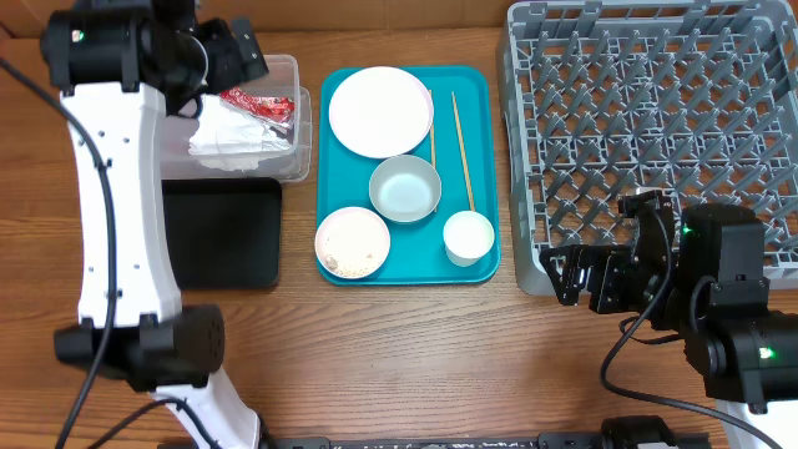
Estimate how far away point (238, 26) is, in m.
0.615
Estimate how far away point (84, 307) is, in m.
0.425
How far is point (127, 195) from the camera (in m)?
0.426
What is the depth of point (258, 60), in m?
0.613
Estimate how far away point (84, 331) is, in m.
0.422
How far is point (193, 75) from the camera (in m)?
0.558
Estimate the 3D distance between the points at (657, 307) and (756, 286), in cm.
9.0
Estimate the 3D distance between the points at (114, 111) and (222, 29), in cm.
20.7
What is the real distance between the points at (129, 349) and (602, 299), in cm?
44.8
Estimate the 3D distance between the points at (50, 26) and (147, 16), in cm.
6.8
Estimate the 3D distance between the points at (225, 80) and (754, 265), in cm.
52.7
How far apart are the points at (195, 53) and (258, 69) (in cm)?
7.7
